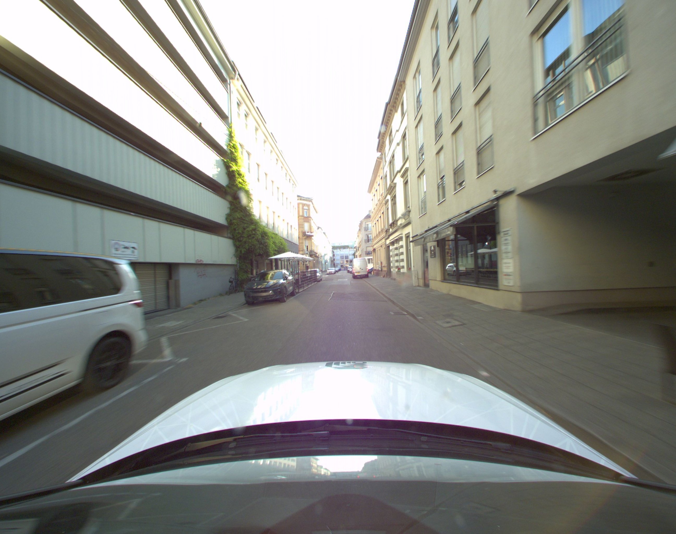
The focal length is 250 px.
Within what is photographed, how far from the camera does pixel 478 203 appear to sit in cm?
838

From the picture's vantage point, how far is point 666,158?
2494 millimetres

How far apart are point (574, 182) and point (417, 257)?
32.3 feet

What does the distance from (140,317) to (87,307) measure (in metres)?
0.84

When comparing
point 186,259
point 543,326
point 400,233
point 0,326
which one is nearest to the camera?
point 0,326

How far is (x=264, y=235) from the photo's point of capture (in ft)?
57.6

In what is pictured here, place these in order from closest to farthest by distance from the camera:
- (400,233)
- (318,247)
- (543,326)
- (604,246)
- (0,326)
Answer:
(0,326) → (543,326) → (604,246) → (400,233) → (318,247)

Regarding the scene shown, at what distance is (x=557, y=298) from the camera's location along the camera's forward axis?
6519 millimetres

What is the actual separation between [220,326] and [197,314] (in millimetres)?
2886

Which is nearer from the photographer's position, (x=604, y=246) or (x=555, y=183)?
(x=555, y=183)

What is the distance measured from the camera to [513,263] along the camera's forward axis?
6.73 metres

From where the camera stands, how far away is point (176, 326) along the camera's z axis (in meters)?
7.73

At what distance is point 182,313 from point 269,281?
11.8 ft

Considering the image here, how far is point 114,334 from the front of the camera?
3757 millimetres

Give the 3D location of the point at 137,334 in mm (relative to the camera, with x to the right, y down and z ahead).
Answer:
(-3259, 1084, 4010)

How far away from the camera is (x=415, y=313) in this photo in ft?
27.0

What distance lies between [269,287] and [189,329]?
4208mm

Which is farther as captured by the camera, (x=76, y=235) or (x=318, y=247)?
(x=318, y=247)

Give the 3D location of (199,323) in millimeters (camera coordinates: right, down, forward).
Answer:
(-4685, 1877, 8270)

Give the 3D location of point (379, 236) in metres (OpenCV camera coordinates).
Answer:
(4.75, -3.68, 32.38)

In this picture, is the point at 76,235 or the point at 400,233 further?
the point at 400,233

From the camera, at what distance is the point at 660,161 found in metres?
2.54

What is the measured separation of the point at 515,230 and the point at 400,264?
13.7 metres
